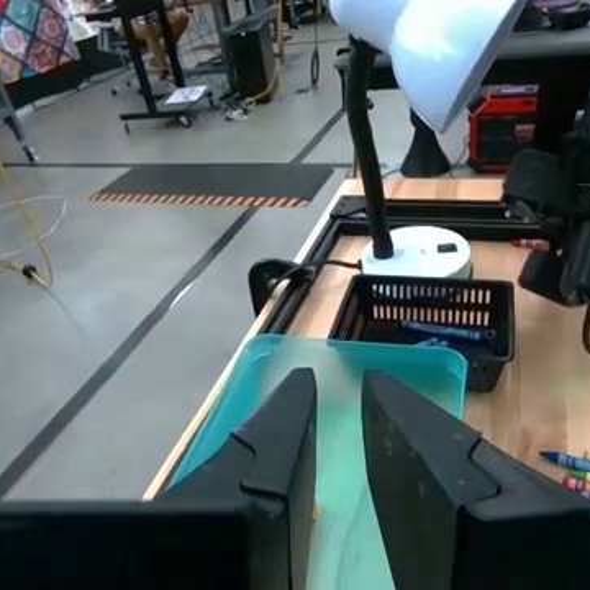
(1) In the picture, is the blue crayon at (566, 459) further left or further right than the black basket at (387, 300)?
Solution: Right.
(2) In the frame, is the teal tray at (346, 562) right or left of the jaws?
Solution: Right.
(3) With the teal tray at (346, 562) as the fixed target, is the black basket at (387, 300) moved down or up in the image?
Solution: Down.
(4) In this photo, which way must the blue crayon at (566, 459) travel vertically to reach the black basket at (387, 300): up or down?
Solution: Up.
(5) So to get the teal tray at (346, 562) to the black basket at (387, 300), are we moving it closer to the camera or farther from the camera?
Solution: Farther.
